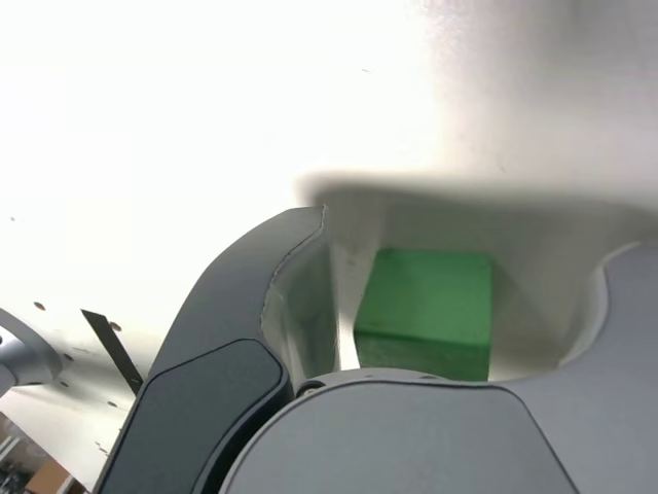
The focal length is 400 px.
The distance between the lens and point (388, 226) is 144 mm.
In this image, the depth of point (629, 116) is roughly 100 mm.
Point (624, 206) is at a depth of 115 mm.
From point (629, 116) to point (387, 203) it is 70 mm.
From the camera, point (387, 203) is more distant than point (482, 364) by 23 mm.
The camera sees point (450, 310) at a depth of 122 mm.
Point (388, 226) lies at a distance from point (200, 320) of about 82 mm.
